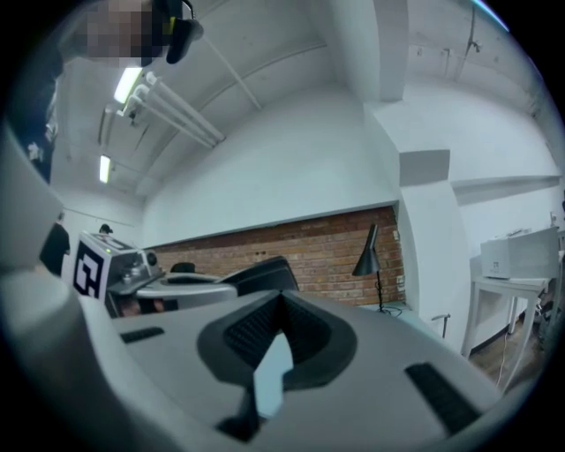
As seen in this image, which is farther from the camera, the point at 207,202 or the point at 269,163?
the point at 207,202

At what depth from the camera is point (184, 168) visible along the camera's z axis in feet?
5.937

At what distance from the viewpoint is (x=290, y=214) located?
915 mm

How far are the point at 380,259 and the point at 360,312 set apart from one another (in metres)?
0.930

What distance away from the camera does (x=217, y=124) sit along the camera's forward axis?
153.6 cm

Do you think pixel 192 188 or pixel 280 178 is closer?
pixel 280 178

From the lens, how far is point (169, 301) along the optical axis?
0.281 ft

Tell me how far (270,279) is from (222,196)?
4.273 feet

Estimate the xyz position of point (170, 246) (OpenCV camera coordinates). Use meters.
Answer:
(-1.897, 0.334, 1.795)

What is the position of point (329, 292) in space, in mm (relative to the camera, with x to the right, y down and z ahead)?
(314, 459, 841)

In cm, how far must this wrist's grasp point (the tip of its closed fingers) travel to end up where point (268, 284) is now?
4.2

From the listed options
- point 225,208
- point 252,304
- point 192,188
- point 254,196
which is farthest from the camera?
point 192,188

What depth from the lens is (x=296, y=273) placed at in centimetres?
95.9

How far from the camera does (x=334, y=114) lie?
93.9cm

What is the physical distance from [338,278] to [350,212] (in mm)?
473

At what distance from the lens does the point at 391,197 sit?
0.683 meters

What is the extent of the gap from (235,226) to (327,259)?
0.783 metres

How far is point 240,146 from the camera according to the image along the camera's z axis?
130.5 cm

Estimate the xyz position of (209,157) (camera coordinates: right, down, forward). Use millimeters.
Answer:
(-1010, -933, 1526)

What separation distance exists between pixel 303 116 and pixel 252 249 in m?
1.368

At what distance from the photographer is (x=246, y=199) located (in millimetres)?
1098

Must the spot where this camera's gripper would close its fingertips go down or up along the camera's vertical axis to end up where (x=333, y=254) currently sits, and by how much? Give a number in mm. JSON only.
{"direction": "down", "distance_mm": 143}

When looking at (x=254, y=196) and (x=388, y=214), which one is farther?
(x=254, y=196)

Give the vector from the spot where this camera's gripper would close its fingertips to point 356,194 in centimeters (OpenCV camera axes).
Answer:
(46.3, -25.8, 66.5)

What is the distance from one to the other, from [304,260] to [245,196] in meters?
0.722

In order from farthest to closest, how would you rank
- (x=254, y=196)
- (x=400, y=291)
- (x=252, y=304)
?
(x=254, y=196) → (x=400, y=291) → (x=252, y=304)

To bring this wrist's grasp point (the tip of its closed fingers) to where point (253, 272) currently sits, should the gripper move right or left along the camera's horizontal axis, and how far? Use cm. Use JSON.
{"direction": "left", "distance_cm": 2.8}
